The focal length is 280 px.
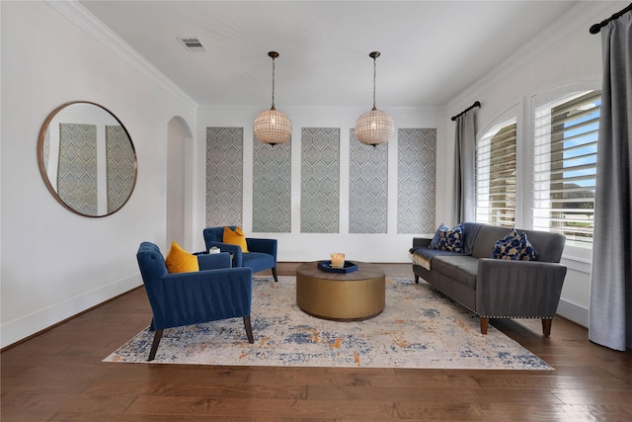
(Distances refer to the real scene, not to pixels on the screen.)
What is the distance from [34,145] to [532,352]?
4591 mm

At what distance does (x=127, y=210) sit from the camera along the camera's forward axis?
3.74 m

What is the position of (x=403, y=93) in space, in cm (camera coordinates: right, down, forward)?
(153, -205, 496)

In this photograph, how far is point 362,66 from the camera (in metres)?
3.97

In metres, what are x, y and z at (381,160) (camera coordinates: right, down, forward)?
(1.32, -1.01, 5.73)

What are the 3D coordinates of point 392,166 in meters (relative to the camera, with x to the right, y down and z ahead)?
(1.54, -0.89, 5.72)

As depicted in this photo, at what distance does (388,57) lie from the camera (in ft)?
12.3

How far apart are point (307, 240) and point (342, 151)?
1921 mm

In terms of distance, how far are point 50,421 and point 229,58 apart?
3.90 meters

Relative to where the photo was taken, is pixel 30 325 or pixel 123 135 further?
pixel 123 135

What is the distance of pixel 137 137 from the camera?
3922 millimetres

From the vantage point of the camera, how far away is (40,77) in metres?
2.56

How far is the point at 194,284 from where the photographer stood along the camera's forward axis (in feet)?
7.18

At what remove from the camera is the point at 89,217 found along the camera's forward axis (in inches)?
122

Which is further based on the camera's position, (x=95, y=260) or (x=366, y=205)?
(x=366, y=205)

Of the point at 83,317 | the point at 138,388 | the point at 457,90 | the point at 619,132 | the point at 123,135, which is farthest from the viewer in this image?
the point at 457,90

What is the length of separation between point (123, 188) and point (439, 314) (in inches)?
160

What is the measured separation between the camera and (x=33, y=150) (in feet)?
8.23

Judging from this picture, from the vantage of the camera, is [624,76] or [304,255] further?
[304,255]

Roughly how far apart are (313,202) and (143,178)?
295cm

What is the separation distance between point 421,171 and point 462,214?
128cm

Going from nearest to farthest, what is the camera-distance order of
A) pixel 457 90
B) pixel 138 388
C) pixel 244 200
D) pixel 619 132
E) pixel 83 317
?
pixel 138 388
pixel 619 132
pixel 83 317
pixel 457 90
pixel 244 200

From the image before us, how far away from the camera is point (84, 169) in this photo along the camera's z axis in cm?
300
